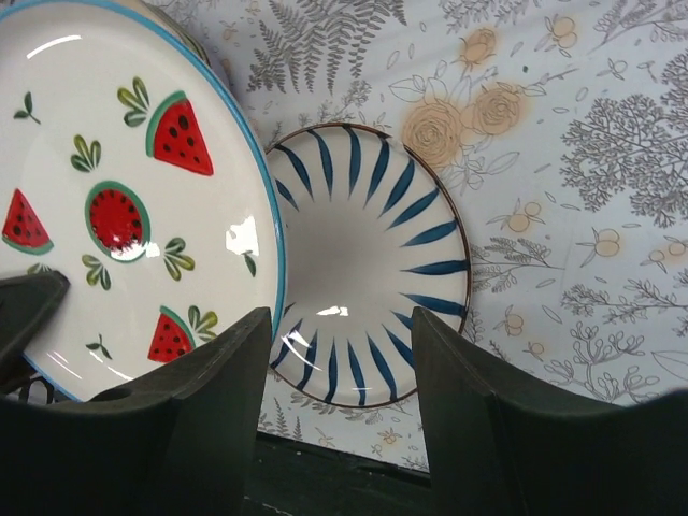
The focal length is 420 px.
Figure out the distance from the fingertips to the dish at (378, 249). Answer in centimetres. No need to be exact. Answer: 15
